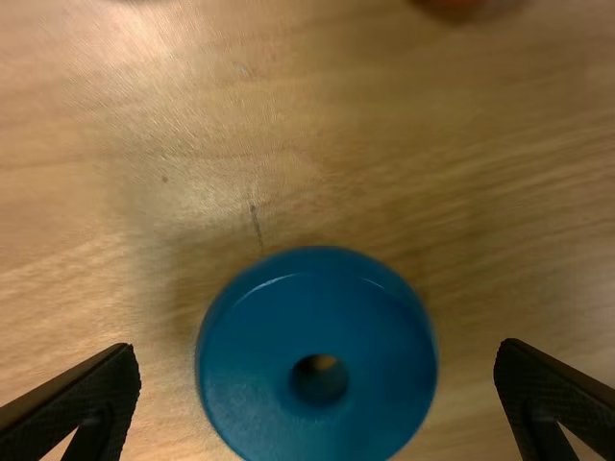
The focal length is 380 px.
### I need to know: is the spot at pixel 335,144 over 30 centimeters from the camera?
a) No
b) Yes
a

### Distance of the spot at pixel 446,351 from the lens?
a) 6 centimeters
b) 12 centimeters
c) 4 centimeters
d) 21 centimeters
b

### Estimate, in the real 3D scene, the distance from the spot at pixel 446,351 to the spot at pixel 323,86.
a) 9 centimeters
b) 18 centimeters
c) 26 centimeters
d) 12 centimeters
a

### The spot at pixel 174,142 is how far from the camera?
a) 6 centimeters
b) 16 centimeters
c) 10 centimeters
c

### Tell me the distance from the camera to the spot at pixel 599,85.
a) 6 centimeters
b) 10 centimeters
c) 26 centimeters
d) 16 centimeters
b

